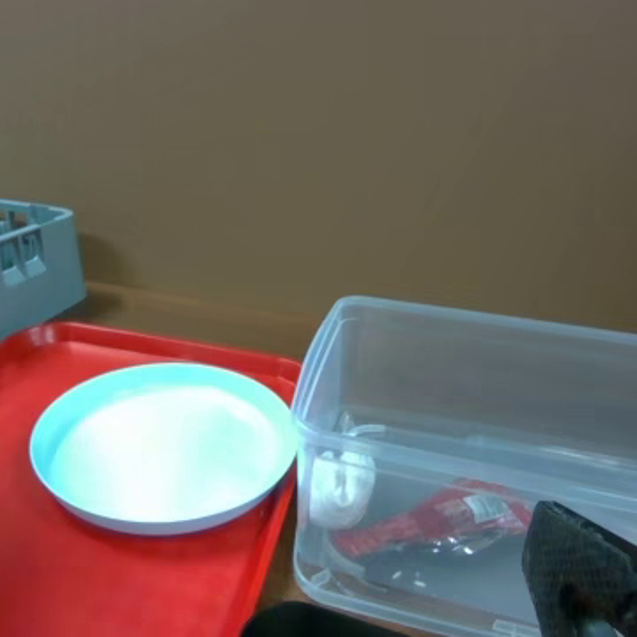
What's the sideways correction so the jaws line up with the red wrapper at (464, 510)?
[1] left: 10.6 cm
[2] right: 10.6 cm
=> 2
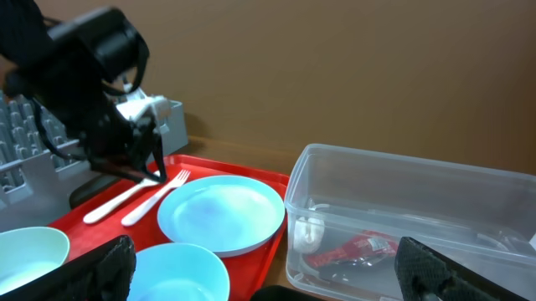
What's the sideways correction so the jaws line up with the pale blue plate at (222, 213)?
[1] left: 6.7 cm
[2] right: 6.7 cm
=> 1
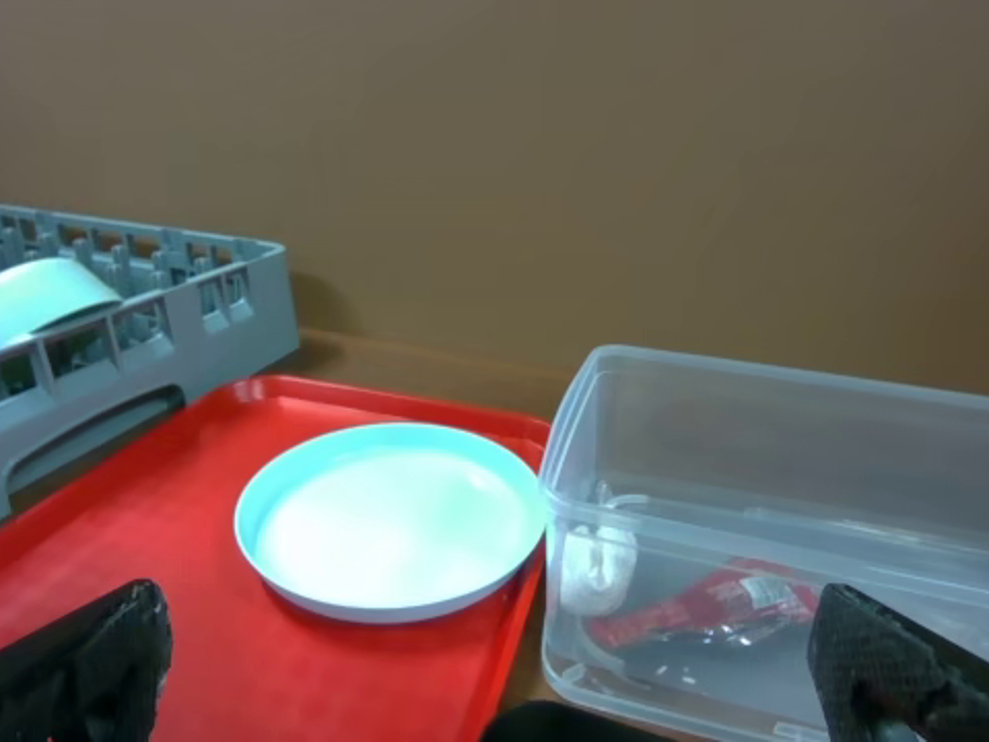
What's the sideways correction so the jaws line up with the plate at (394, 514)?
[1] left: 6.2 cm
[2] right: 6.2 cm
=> 1
